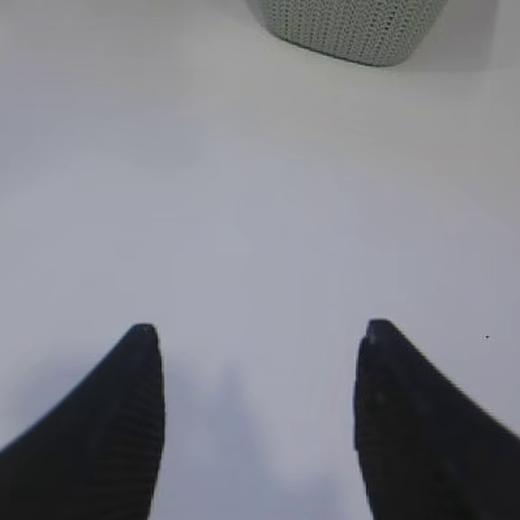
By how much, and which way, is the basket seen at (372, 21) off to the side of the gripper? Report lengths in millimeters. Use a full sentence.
The lateral move that lines the hand up with the basket seen at (372, 21) is 88 mm right.
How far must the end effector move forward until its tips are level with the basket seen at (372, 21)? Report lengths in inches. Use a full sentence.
The axial distance from the jaws to the basket seen at (372, 21) is 14.3 in.
